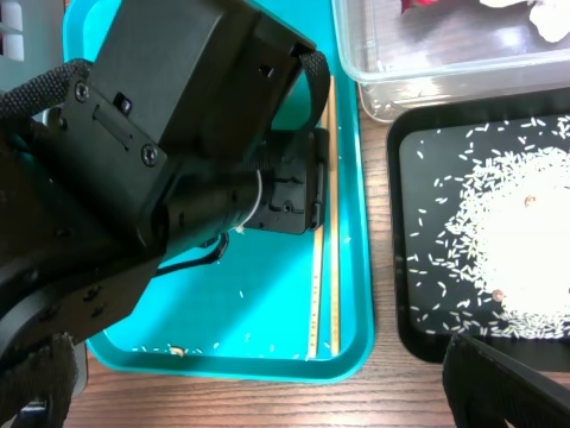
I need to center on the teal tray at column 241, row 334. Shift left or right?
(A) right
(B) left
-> B
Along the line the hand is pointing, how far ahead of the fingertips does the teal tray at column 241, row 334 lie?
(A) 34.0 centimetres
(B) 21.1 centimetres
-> B
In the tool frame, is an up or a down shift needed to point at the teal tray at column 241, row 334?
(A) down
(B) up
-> A
